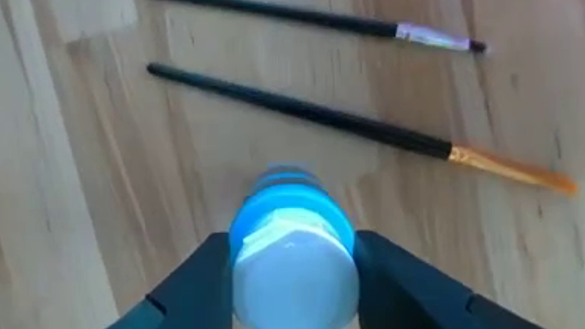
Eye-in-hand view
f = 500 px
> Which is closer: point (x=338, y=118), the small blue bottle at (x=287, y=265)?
The small blue bottle at (x=287, y=265).
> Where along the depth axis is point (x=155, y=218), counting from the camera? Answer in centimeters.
21.4 cm.
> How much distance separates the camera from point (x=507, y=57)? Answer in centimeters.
21.2 cm.
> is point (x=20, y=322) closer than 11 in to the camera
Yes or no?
Yes.
